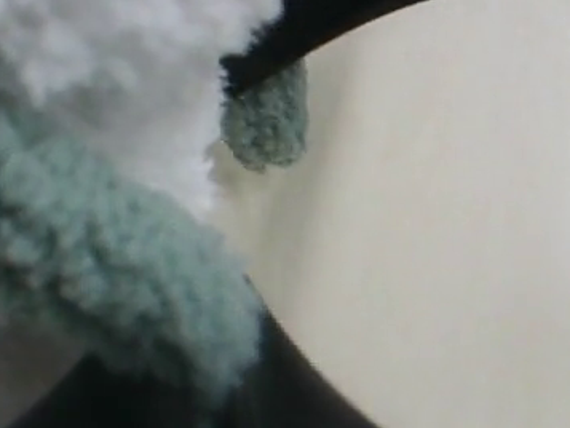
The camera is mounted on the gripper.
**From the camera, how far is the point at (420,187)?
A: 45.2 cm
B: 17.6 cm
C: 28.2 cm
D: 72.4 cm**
C

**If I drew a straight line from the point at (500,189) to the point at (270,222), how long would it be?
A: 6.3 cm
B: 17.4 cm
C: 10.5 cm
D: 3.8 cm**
C

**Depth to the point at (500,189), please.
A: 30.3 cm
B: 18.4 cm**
A

